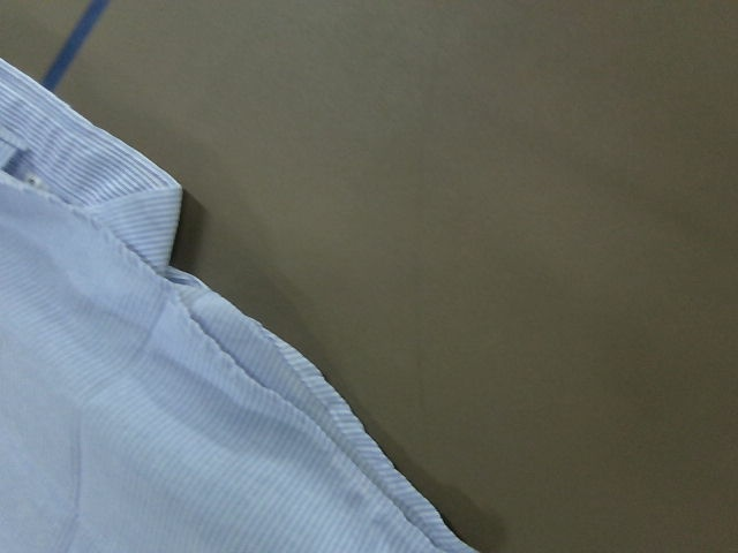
<question>Say whether the point at 688,334 is located less than 7 cm from the camera that shot this. Return a boolean.</question>
<answer>False</answer>
<question>Could you tell me how far apart the point at 688,334 and the point at 211,97 really are? In centimeters, please. Number only.</question>
<answer>20.1</answer>
<question>Could you estimate how far the point at 62,362 is from the camera? In centimeters, please. Number only.</question>
<answer>21.1</answer>
<question>Work out which of the point at 143,292 and the point at 579,365 is closer to the camera.</question>
<answer>point at 579,365</answer>
